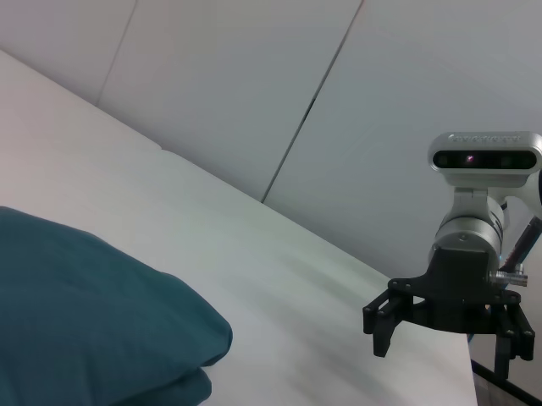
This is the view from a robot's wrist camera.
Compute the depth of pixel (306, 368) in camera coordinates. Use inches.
17.7 in

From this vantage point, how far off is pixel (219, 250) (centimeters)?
60.0 cm

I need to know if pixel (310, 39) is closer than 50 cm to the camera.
no

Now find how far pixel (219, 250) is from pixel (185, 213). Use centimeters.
8.9 cm

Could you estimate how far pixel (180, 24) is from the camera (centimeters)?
94.2 cm

